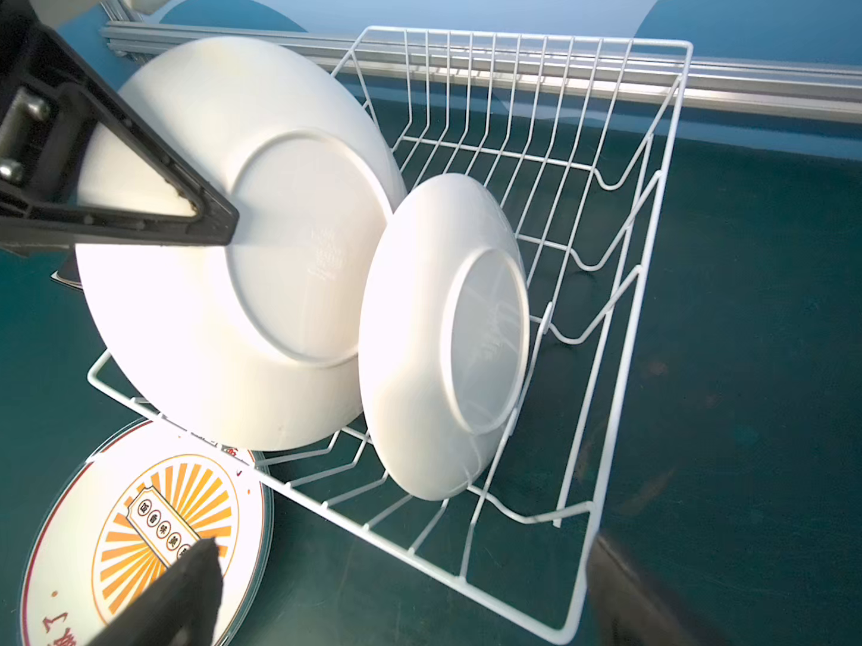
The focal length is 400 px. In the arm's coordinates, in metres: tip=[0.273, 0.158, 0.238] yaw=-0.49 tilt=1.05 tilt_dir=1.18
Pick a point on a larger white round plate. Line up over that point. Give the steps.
Larger white round plate: pixel (218, 322)
Going straight down, the gripper lands at: (443, 584)
Gap right in the picture: about -0.076 m
Gap up in the picture: about 0.083 m
Picture right, in the arm's axes = (cos(yaw), sin(yaw)) = (cos(-0.49), sin(-0.49)) = (0.882, -0.471)
Picture up, in the arm's axes = (-sin(yaw), cos(yaw)) = (0.471, 0.882)
Move = gap right * picture right + gap up * picture up = -0.076 * (0.882, -0.471) + 0.083 * (0.471, 0.882) = (-0.028, 0.109) m
New position = tip + move = (0.273, 0.158) + (-0.028, 0.109) = (0.245, 0.267) m
Length of the move = sqrt((-0.028)^2 + 0.109^2) = 0.113 m
Already lined up (within 0.02 m)? 0.113 >= 0.02, so no
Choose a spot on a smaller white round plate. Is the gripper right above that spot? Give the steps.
Smaller white round plate: pixel (438, 346)
Going straight down, the gripper lands at: (443, 584)
Gap right in the picture: about 0.012 m
Gap up in the picture: about 0.098 m
Picture right, in the arm's axes = (cos(yaw), sin(yaw)) = (cos(-0.49), sin(-0.49)) = (0.882, -0.471)
Picture up, in the arm's axes = (-sin(yaw), cos(yaw)) = (0.471, 0.882)
Move = gap right * picture right + gap up * picture up = 0.012 * (0.882, -0.471) + 0.098 * (0.471, 0.882) = (0.057, 0.081) m
New position = tip + move = (0.273, 0.158) + (0.057, 0.081) = (0.330, 0.239) m
Length of the move = sqrt(0.057^2 + 0.081^2) = 0.099 m
Lined up (within 0.02 m)? 0.099 >= 0.02, so no
